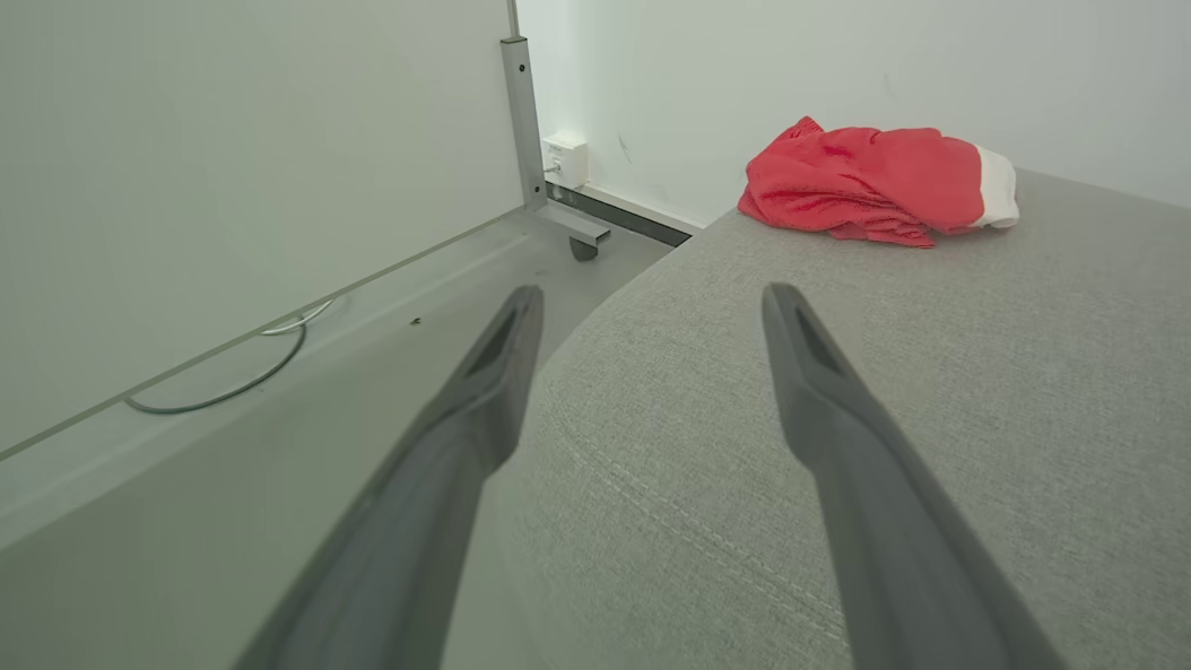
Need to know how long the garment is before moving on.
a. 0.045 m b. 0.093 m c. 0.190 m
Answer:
c. 0.190 m
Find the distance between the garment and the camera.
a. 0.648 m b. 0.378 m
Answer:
b. 0.378 m
